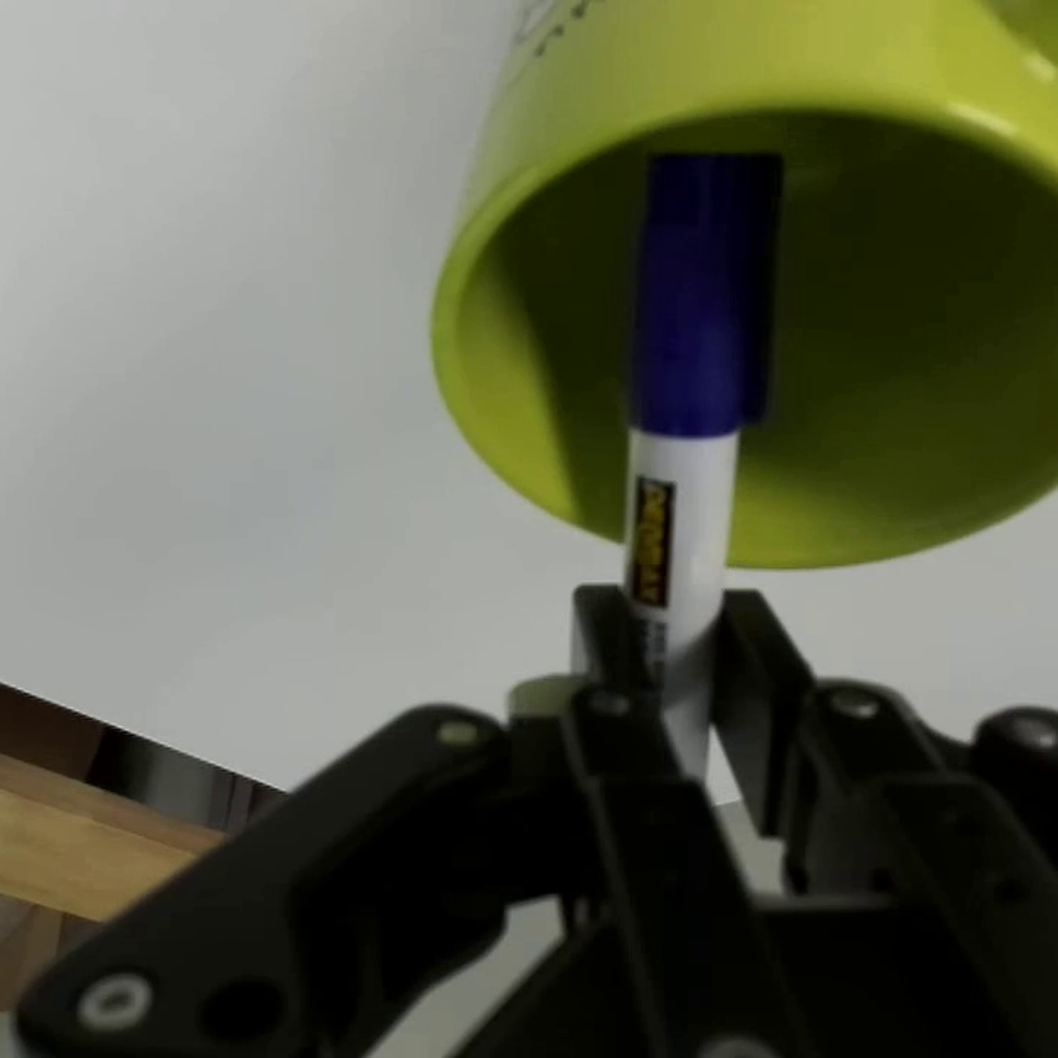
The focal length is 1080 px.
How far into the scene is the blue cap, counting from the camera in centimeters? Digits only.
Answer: 13.9
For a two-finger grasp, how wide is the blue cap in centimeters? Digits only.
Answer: 1.9
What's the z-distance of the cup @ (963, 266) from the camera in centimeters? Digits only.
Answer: 16.0
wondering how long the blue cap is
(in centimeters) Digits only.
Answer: 3.6
